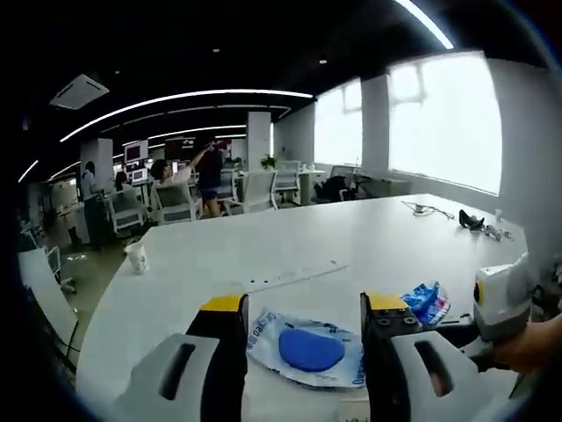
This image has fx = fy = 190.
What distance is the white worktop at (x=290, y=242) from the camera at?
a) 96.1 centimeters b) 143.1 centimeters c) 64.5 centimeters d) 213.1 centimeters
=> c) 64.5 centimeters
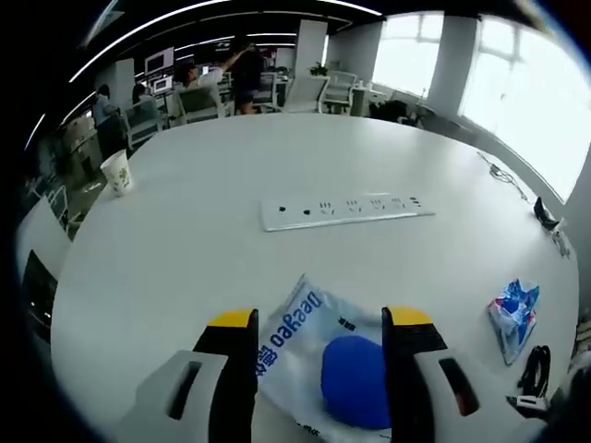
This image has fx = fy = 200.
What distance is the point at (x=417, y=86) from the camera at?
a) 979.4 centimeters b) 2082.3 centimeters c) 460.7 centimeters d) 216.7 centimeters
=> d) 216.7 centimeters
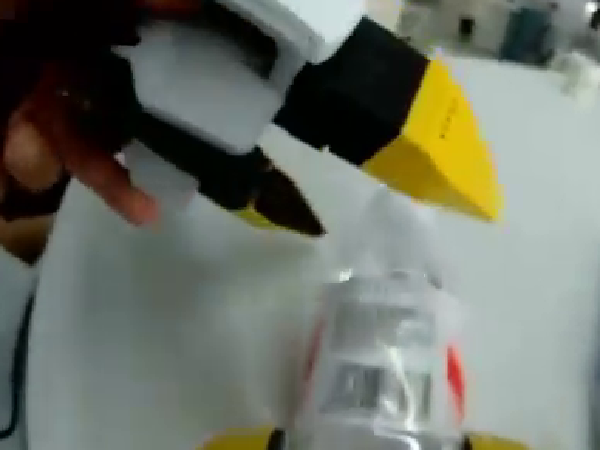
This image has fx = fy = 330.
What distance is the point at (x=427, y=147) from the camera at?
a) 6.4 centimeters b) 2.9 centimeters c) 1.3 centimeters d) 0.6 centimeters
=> a) 6.4 centimeters
